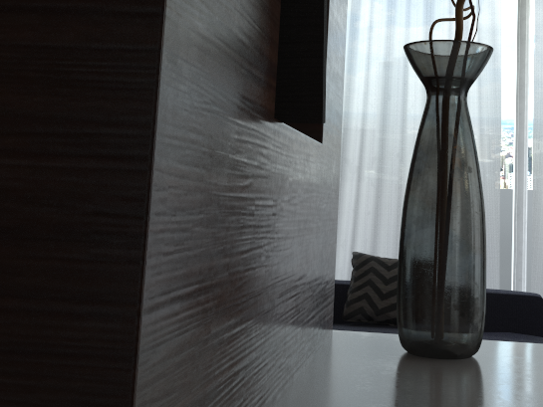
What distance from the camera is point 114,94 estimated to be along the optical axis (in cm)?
40

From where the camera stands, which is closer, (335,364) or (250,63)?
(250,63)

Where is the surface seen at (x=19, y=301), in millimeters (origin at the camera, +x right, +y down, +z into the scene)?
(-109, 41, 404)

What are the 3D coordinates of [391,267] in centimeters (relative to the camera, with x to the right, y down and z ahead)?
(61, 32, 458)

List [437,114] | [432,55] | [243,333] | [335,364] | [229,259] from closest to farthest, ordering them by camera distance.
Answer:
[229,259], [243,333], [335,364], [432,55], [437,114]

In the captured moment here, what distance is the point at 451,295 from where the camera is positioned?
23.9ft

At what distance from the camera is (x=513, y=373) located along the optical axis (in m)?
0.89

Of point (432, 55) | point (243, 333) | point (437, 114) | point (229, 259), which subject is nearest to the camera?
point (229, 259)

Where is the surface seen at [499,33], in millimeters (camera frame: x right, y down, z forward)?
(1377, -1018, 5161)

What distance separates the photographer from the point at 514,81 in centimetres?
525

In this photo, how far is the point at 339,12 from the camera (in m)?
1.02

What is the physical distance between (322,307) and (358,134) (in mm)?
4402

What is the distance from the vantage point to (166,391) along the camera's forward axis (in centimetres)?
44

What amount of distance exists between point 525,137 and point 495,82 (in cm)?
38

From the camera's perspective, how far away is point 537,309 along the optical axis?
4496mm

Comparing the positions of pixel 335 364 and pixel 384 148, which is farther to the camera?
pixel 384 148

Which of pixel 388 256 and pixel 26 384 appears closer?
pixel 26 384

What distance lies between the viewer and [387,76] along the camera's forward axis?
5247 mm

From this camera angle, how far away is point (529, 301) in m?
4.50

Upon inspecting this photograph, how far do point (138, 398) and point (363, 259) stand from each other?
14.0 feet

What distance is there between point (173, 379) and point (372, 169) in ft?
16.2

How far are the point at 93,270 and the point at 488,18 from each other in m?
5.11
